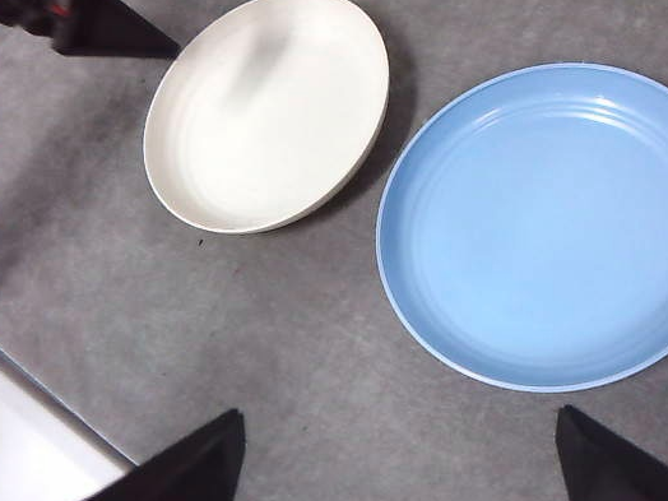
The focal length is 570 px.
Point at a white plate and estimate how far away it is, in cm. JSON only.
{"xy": [269, 106], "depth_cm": 44.4}
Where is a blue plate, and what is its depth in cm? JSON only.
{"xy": [559, 223], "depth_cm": 34.5}
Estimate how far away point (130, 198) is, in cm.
47.0
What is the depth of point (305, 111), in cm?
43.0
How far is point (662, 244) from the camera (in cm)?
32.1
